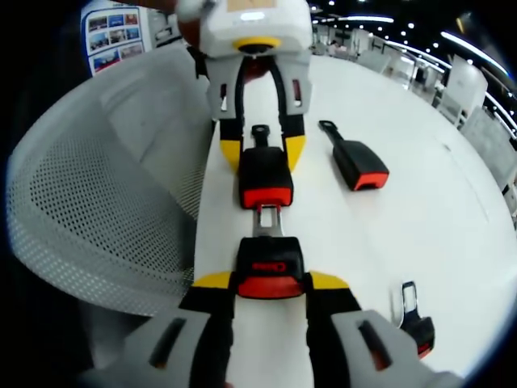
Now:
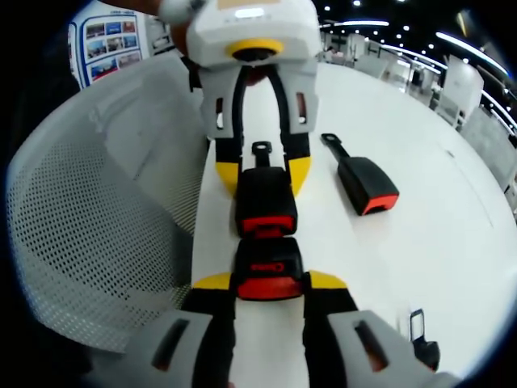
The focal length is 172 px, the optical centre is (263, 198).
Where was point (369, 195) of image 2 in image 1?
[360, 171]
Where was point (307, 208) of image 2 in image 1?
[303, 183]
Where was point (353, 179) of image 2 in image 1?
[346, 158]
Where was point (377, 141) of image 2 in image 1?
[373, 129]
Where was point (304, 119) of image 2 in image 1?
[300, 102]
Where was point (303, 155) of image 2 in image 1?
[298, 134]
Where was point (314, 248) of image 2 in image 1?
[309, 217]
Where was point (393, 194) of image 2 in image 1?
[383, 172]
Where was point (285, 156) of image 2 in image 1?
[282, 135]
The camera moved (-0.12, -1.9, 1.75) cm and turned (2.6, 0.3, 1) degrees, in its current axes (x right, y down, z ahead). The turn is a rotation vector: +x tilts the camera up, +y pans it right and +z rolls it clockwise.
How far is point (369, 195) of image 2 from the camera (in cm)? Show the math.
In image 1: (360, 171)
Lens distortion: too large to triangulate
Depth ≈ 13.8 cm
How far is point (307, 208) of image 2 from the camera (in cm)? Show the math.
In image 1: (303, 183)
Lens distortion: small
Corrected for the turn = (303, 183) rotated by (-2.6, -0.3, -1) degrees = (302, 190)
Disparity in y = 190 - 208 = -18 px
Pixels from centre = 190 - 198 = -8 px
Depth = (focal length × move down - pixels from centre × move ahead) / disparity = (172 × (-1.9) - (-8) × 1.75) / (-18) = (-326.8 - (-14)) / (-18) = -312.8 / (-18) = 17.4 cm
